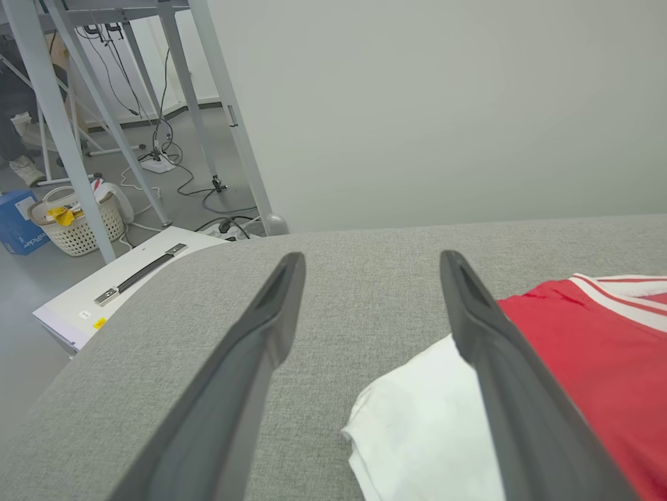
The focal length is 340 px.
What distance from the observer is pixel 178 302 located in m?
0.30

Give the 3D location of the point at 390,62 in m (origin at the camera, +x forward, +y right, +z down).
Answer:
(0.428, 0.075, -0.246)

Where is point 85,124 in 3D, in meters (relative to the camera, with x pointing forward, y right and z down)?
(2.206, -1.583, -0.808)

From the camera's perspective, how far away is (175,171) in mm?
1556

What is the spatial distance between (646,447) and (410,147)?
1.406 feet

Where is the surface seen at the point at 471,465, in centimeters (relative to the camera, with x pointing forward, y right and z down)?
(15.0, 6.3, 9.8)

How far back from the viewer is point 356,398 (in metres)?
0.19

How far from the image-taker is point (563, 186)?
0.47m

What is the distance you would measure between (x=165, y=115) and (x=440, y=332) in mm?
2696

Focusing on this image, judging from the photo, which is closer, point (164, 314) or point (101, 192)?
point (164, 314)

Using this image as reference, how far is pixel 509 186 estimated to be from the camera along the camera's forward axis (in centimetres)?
48.8

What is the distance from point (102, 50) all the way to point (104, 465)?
86.21 inches

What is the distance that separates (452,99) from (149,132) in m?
2.18

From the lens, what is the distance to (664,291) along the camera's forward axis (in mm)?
205

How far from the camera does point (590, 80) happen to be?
0.38 m

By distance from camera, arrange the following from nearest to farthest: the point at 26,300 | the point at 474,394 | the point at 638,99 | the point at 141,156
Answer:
1. the point at 474,394
2. the point at 638,99
3. the point at 26,300
4. the point at 141,156

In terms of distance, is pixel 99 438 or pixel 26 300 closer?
pixel 99 438

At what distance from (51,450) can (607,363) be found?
0.33 m

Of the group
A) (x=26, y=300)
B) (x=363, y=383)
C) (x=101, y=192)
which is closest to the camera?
(x=363, y=383)

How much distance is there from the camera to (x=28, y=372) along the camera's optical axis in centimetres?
75.2

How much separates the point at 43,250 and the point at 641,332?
1.50m

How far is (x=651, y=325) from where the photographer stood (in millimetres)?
186

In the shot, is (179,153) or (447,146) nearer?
(447,146)
